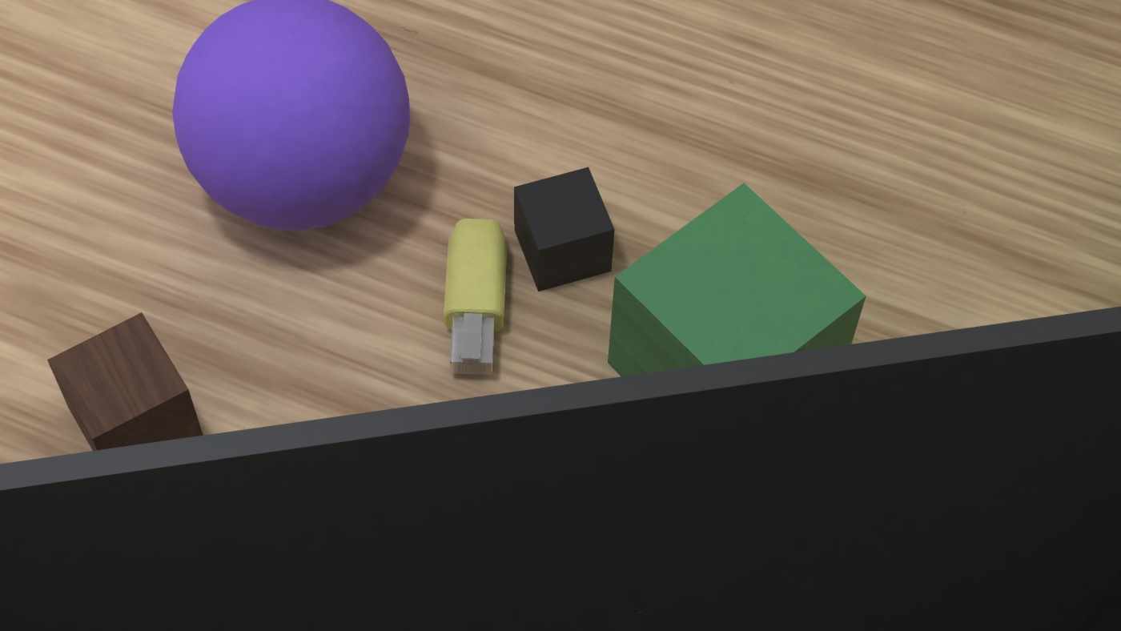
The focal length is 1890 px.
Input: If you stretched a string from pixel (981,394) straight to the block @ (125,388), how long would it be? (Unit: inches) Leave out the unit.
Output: 9.4
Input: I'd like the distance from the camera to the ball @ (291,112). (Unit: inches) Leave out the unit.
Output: 19.9
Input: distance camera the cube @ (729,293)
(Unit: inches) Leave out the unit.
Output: 19.5
